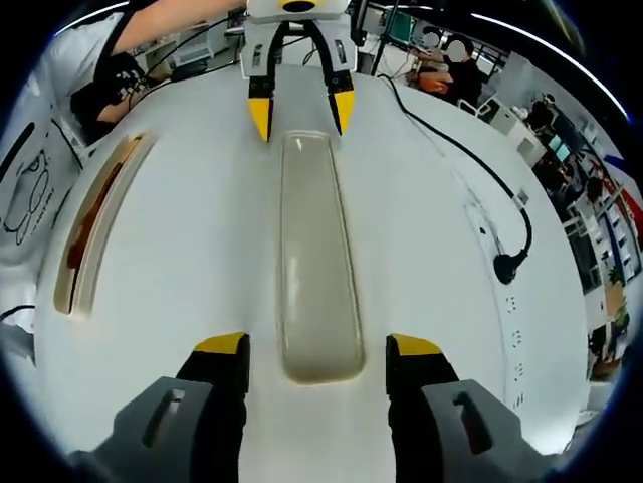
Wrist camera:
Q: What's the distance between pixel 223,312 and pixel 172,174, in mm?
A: approx. 155 millimetres
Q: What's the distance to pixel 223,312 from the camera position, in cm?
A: approx. 12.6 centimetres
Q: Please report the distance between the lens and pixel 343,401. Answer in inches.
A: approx. 4.2 inches
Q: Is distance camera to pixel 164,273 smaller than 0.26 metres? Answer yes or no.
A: yes
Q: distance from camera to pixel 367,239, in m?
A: approx. 0.170 metres
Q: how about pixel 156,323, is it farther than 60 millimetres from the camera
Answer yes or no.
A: yes
